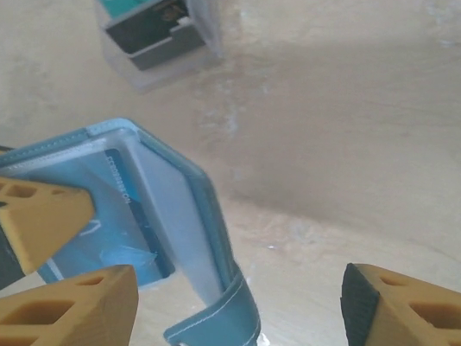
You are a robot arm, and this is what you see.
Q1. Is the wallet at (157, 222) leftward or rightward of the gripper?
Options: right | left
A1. left

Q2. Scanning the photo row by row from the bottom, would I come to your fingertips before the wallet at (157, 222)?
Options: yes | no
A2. yes

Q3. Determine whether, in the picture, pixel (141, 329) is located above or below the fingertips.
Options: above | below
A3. below

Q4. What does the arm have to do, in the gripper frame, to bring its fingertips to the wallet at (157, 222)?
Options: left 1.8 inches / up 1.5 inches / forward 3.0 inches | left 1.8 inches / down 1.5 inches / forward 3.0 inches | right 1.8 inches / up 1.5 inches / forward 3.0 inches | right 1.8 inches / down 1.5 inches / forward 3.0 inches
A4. left 1.8 inches / down 1.5 inches / forward 3.0 inches

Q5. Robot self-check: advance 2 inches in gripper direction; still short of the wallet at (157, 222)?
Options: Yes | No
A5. Yes

